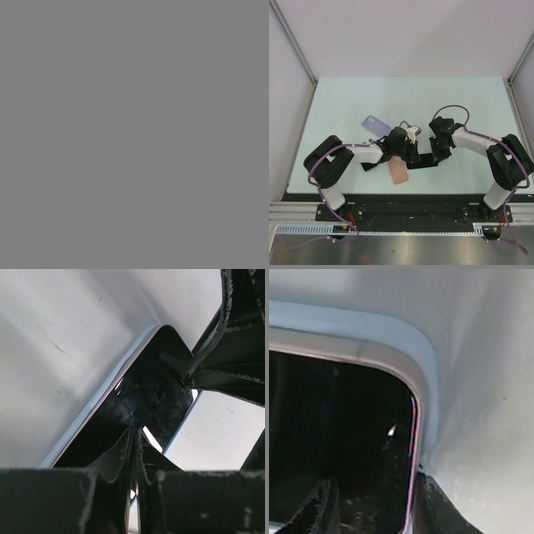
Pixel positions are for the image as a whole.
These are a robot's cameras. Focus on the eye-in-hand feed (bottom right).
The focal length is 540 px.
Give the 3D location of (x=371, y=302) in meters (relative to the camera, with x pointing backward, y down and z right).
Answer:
(-0.125, -0.023, -0.007)

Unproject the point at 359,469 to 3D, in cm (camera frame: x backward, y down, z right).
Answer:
(-14.0, 1.8, -1.1)

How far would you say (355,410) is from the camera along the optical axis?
127 mm

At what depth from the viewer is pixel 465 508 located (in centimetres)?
16.2

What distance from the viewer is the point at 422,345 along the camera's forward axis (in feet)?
0.42

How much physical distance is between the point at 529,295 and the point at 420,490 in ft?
0.17

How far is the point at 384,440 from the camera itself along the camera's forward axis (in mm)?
131

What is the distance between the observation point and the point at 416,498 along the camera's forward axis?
0.458 ft

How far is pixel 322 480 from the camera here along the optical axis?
14.1cm

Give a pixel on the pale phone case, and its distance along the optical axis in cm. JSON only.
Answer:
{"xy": [282, 315], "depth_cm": 12.5}

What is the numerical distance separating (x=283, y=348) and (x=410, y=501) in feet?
0.18

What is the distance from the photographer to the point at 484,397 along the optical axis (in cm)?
13.7

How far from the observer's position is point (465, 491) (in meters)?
0.16

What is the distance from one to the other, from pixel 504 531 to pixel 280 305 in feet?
0.31

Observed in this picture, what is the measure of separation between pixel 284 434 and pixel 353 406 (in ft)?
0.07
